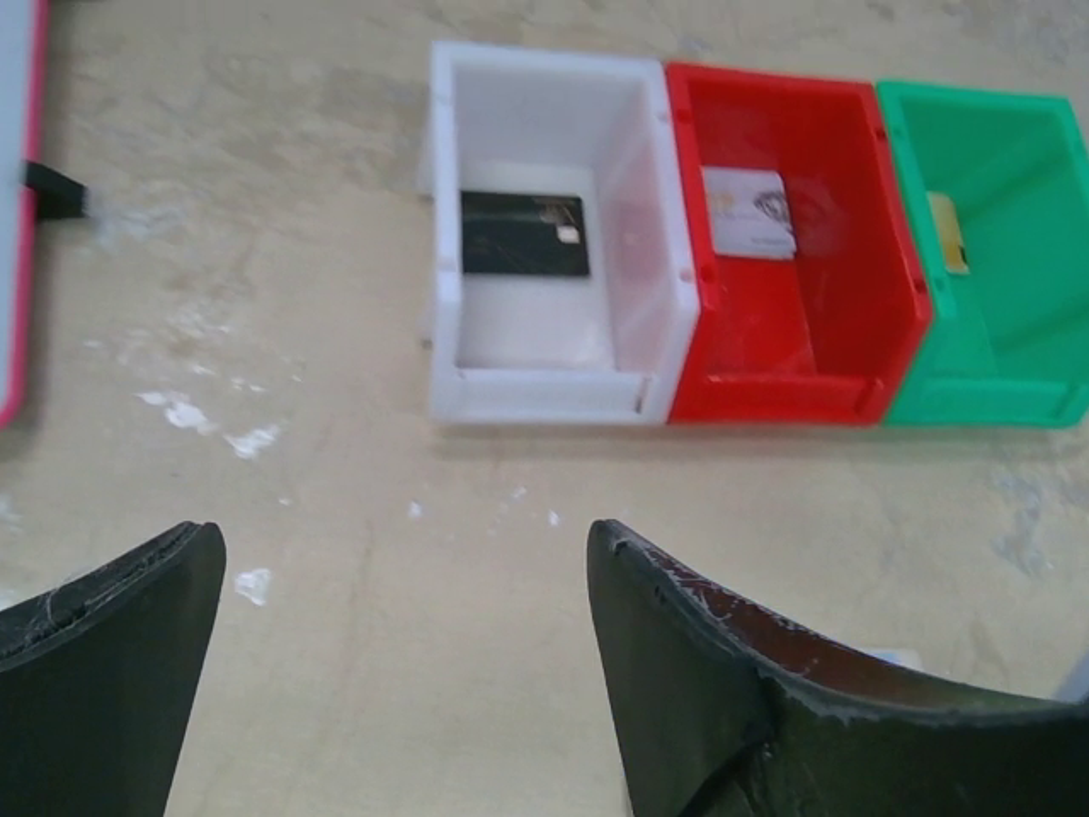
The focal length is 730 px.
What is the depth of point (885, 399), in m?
0.373
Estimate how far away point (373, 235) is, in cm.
40.7
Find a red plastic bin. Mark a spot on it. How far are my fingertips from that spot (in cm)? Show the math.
Where the fingertips would meet: at (401, 539), depth ~ 14.8 cm
Red plastic bin: at (812, 327), depth ~ 42.2 cm
Forward = object depth - fingertip depth = 42.2 - 14.8 = 27.4 cm
Right of the fingertips ~ 22.4 cm
Down from the fingertips ~ -7.6 cm
Total distance = sqrt(forward**2 + right**2 + down**2) = sqrt(27.4**2 + 22.4**2 + (-7.6)**2) = 36.2 cm
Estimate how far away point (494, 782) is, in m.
0.333
